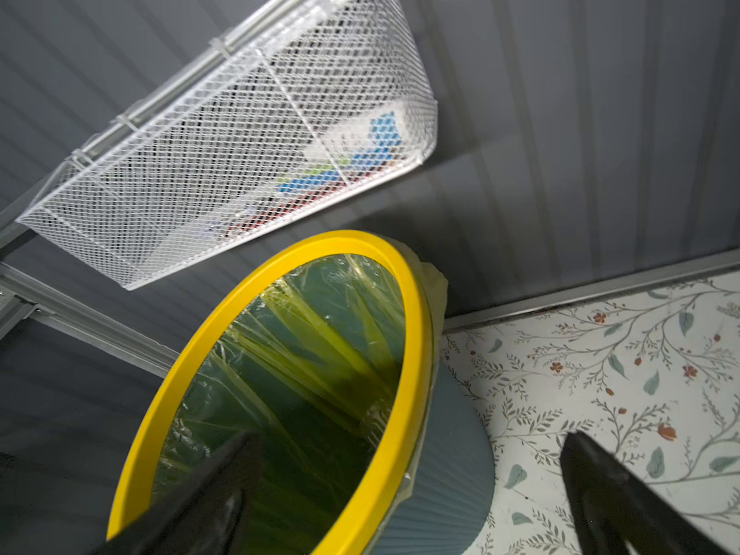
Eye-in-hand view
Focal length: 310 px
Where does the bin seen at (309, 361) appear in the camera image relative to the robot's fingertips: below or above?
Above
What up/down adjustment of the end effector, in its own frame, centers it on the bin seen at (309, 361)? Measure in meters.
Down by 0.180 meters
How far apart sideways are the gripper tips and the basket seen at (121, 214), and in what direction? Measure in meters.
Left by 0.267 meters
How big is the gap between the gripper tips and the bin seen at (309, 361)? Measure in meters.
0.322 meters
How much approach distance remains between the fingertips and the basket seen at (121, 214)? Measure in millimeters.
222 millimeters
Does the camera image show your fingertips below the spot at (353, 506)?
No
